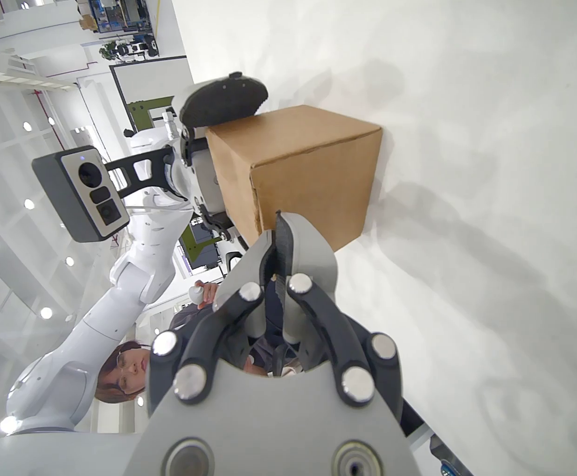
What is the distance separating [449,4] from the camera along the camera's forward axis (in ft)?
0.231

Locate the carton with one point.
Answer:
(295,169)

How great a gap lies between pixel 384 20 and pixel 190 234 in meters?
1.032

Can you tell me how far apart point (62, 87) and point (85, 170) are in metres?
7.729

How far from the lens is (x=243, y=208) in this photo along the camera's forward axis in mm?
132

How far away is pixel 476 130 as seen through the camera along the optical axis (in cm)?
8.3

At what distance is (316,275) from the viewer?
3.64 inches

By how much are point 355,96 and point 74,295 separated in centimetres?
661.7

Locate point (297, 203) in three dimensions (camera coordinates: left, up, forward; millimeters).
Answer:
(-3, 19, 118)

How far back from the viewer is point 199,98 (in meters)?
0.116

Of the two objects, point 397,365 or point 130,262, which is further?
point 130,262

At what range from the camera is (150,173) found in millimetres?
221

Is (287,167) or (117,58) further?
(117,58)

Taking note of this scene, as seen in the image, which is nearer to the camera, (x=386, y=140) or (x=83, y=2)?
(x=386, y=140)

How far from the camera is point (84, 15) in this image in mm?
3291

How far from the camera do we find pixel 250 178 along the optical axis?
4.00 inches

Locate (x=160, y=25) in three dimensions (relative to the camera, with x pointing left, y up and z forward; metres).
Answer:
(2.135, 3.542, 3.216)

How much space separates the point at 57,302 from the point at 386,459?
6.289 m
